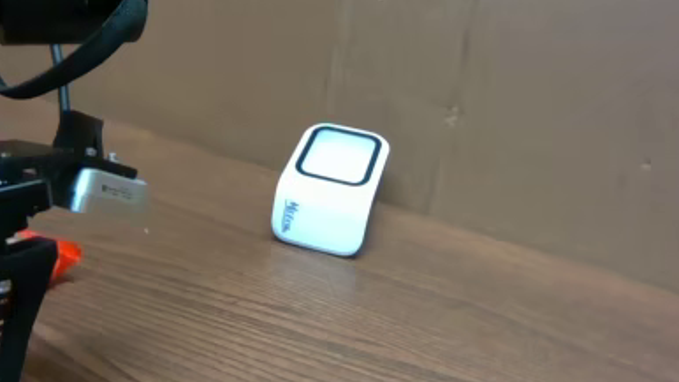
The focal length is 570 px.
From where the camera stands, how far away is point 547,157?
0.59 metres

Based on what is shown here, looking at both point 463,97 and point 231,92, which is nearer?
point 463,97

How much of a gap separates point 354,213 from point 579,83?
0.25 metres

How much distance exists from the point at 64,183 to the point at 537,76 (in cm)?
45.4

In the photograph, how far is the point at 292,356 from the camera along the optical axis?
1.282 feet

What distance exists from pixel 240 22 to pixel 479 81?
0.29 metres

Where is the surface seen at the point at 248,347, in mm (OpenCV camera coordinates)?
(-63, 109, 392)

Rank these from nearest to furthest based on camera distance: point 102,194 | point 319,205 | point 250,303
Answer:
1. point 102,194
2. point 250,303
3. point 319,205

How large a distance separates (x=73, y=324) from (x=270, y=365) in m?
0.14

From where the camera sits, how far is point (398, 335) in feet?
1.42

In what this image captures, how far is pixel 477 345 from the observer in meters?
0.44

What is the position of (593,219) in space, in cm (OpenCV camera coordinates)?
(25.7, 2.9, 58.4)

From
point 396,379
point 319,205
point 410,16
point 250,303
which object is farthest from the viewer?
point 410,16

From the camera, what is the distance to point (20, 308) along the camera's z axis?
237 millimetres

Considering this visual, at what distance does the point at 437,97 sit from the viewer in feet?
2.02

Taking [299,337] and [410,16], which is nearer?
[299,337]

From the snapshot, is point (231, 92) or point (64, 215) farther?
point (231, 92)

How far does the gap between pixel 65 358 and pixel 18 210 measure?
0.17 meters

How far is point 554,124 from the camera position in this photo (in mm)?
574

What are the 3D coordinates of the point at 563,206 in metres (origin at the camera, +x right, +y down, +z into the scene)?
(0.230, 0.017, 0.593)

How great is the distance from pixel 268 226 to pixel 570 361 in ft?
0.97

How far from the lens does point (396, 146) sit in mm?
649

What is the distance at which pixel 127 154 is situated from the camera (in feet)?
2.27
